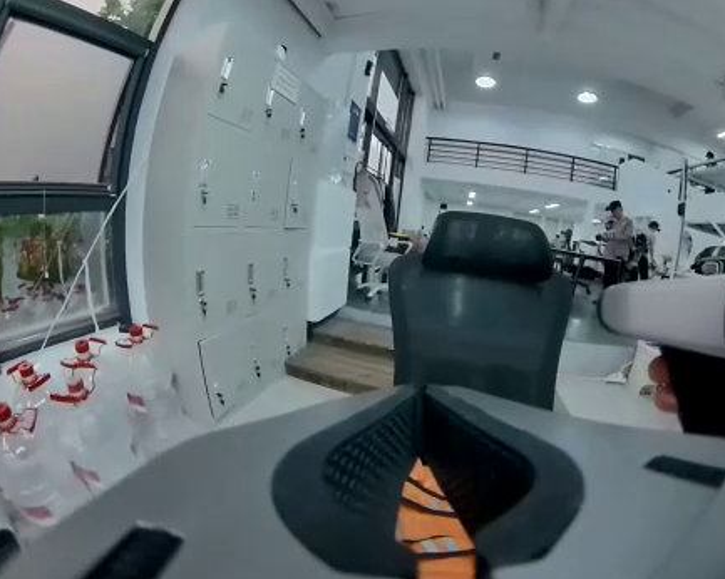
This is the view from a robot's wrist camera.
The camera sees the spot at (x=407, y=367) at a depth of 63.5 cm.
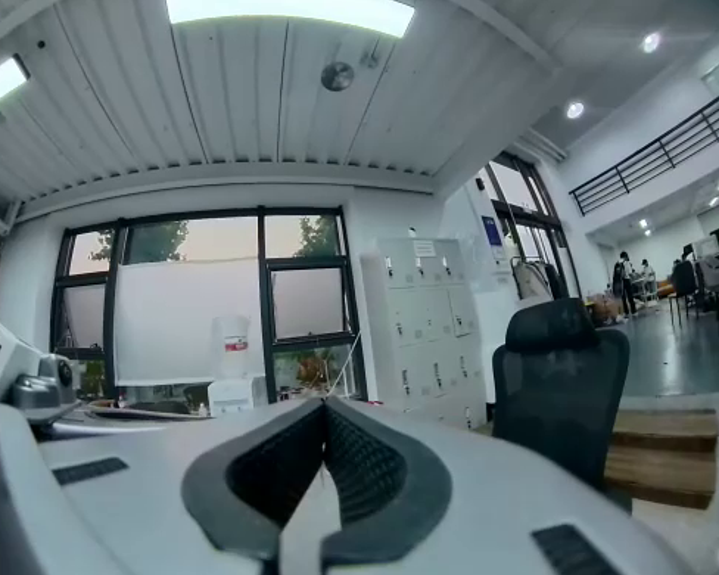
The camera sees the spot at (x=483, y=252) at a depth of 281.3 cm.
